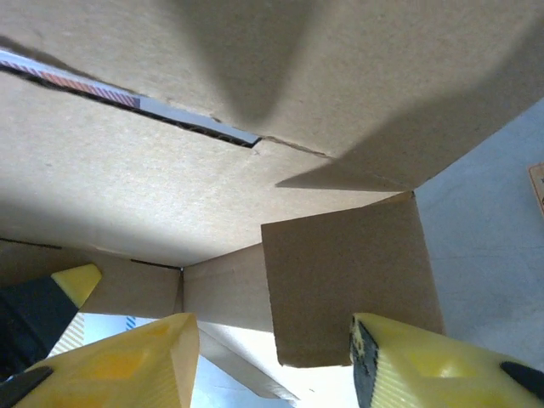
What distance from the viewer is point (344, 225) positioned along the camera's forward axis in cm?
10.5

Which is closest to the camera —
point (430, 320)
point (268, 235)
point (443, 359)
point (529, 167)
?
point (443, 359)

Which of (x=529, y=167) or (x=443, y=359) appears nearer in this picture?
(x=443, y=359)

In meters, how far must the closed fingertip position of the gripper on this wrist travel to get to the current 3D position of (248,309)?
0.126

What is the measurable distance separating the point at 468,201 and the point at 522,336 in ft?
0.368

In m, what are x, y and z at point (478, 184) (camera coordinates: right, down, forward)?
(0.180, -0.018, 0.283)

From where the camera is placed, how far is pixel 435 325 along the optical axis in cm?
9.1

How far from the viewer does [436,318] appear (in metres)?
0.091

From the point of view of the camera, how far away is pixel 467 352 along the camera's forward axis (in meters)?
0.068

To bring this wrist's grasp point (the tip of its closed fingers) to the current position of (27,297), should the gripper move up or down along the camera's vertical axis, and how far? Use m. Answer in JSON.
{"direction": "down", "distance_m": 0.034}

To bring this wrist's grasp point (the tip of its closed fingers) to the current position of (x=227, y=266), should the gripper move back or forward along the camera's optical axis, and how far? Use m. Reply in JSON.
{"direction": "forward", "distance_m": 0.147}

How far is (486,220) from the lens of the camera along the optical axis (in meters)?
0.278

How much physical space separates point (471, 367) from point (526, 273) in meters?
0.257

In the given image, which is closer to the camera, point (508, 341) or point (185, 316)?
point (185, 316)

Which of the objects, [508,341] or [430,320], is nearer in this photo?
[430,320]

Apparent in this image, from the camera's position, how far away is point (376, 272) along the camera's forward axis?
9.8cm

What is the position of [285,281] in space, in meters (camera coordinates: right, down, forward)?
(0.005, 0.025, 0.107)

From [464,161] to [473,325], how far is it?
142mm

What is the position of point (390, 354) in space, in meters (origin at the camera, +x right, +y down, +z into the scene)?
(0.025, 0.030, 0.067)

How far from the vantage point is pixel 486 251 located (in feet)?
0.910

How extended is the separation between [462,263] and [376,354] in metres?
0.262

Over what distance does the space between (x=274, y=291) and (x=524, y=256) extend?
0.252 metres

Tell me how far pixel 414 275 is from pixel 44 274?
278 mm

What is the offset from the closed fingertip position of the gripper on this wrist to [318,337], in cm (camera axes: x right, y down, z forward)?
(1.4, 0.5, 0.8)

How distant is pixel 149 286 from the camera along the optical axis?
30.1 cm

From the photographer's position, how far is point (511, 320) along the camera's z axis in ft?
0.868

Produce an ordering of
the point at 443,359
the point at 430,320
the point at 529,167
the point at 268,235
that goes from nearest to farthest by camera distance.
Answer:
the point at 443,359 < the point at 430,320 < the point at 268,235 < the point at 529,167
